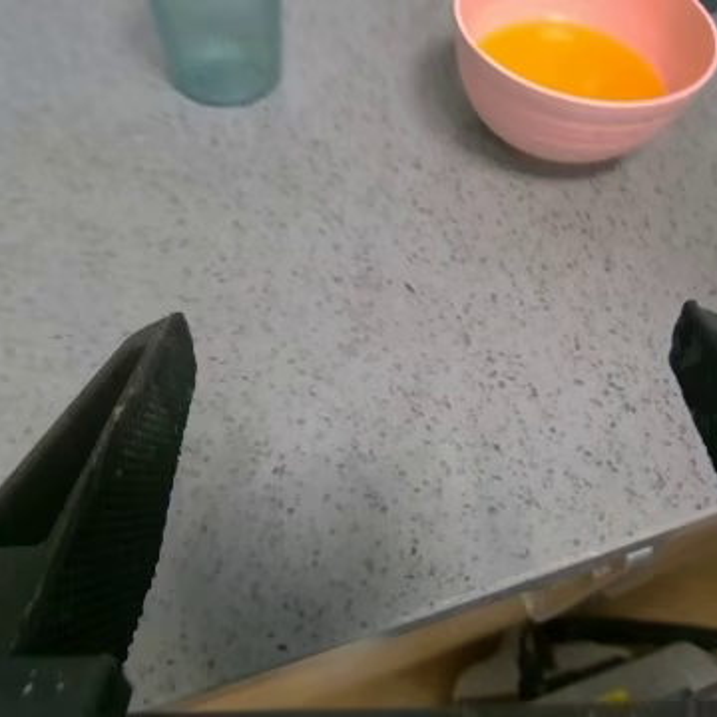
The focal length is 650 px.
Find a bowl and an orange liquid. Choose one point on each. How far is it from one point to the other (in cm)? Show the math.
Bowl: at (564, 128), depth ≈ 33.2 cm
Orange liquid: at (554, 50), depth ≈ 40.4 cm
Difference in the image plane ≈ 7.6 cm
Depth difference = 40.4 - 33.2 = 7.2 cm
Total distance = √(difference in the image plane² + depth difference²) = √(7.6² + 7.2²) = 10.5 cm
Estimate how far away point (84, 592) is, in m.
0.079
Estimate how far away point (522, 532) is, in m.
0.277
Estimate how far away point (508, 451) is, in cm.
29.6
